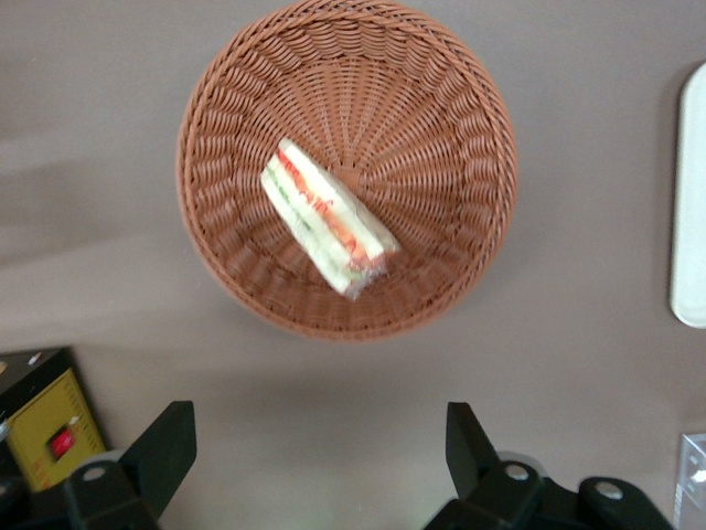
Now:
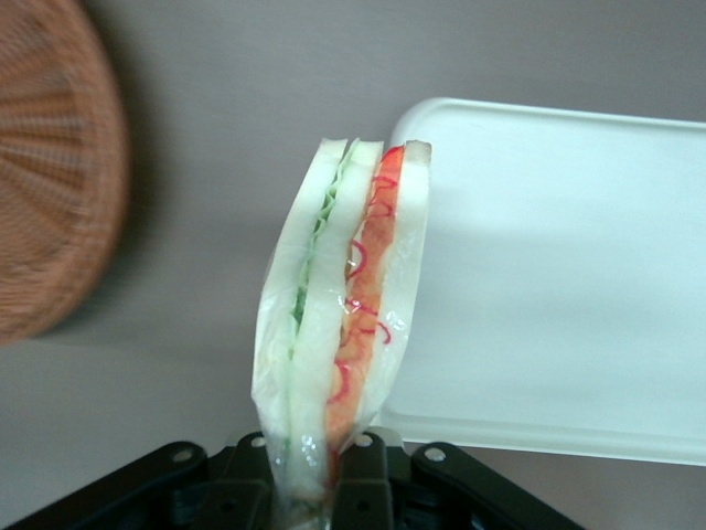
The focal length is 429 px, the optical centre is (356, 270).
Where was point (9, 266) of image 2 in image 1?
[399, 268]
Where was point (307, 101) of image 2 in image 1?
[604, 86]
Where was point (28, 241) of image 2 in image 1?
[412, 245]
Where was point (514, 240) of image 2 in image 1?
out of view
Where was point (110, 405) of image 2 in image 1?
[464, 357]
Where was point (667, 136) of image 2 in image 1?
out of view
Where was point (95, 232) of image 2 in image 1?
[501, 219]
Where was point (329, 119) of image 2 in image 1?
[622, 95]
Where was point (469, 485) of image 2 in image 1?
on the gripper
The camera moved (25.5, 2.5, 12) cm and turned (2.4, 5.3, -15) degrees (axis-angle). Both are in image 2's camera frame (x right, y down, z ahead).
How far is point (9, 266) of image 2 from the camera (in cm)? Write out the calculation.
Same point in image 1: (399, 268)
Lens distortion: small
Without the rotation = (399, 268) rotated by (-2.4, -5.3, 15) degrees = (356, 292)
Parallax in x = 356 - 9 = 347 px
Pixels from centre = 356 - 356 = 0 px
Depth = (focal length * move right - pixels from centre * move ahead) / parallax = (429 * 25.5 - 0 * 12) / 347 = (10939.5 - 0) / 347 = 10939.5 / 347 = 31.5 cm
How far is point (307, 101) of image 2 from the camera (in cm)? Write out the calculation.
Same point in image 1: (604, 86)
Lens distortion: small
Without the rotation = (604, 86) rotated by (-2.4, -5.3, 15) degrees = (585, 176)
Parallax in x = 585 - 307 = 278 px
Pixels from centre = 585 - 356 = 229 px
Depth = (focal length * move right - pixels from centre * move ahead) / parallax = (429 * 25.5 - 229 * 12) / 278 = (10939.5 - 2748) / 278 = 8191.5 / 278 = 29.5 cm
